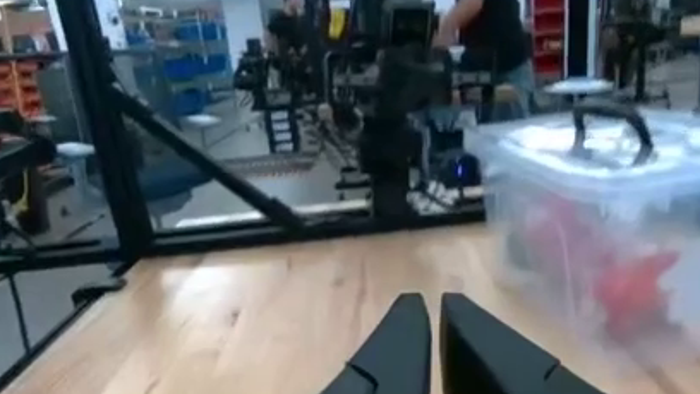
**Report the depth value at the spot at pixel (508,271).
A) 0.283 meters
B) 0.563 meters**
B

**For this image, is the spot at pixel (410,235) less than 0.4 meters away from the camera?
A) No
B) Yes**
A

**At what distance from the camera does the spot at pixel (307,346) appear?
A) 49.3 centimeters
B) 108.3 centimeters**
A

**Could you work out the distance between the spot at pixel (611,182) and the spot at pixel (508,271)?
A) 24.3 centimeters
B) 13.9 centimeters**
A

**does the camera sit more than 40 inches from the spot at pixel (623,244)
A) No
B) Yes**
A

